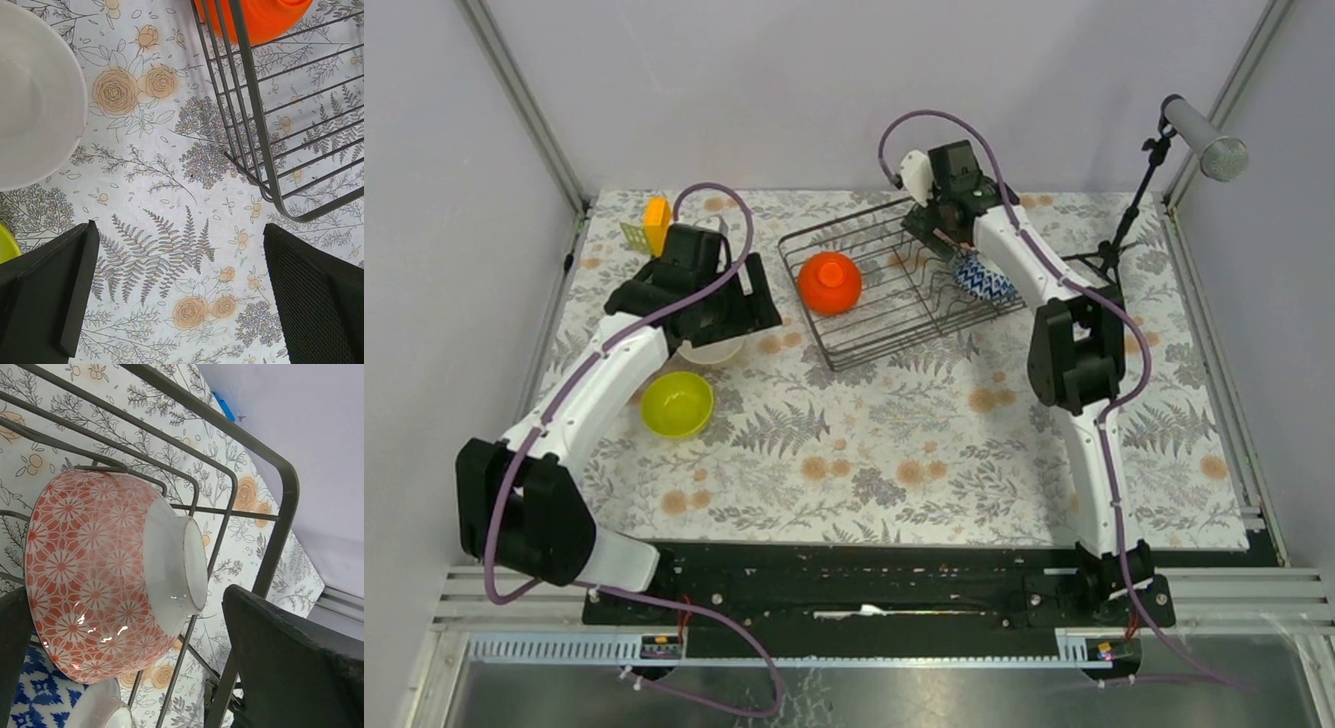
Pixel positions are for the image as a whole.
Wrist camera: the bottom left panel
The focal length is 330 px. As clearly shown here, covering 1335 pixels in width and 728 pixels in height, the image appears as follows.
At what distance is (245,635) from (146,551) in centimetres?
5.1

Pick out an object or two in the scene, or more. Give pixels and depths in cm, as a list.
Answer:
- blue-and-white bowl (48, 701): 14.3 cm
- pink patterned bowl (102, 572): 12.8 cm

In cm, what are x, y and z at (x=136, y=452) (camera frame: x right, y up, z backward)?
(-3.4, 6.9, -24.0)

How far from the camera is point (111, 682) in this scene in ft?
0.58

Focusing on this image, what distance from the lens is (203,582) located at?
0.17 m

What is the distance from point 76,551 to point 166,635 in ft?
0.19

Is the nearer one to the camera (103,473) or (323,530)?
(103,473)

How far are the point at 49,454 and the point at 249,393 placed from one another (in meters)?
0.17

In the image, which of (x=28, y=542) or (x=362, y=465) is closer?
(x=28, y=542)

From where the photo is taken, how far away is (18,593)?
0.12 meters

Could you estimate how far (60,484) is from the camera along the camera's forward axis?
0.15 metres

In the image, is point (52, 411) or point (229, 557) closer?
point (52, 411)

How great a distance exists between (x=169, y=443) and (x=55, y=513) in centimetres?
13.6

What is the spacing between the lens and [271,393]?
0.881 ft

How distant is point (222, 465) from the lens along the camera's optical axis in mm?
299

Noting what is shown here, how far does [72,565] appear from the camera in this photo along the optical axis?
0.416 feet

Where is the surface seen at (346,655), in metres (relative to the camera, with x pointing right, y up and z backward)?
(0.033, -0.023, -0.073)

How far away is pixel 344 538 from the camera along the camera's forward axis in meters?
0.40
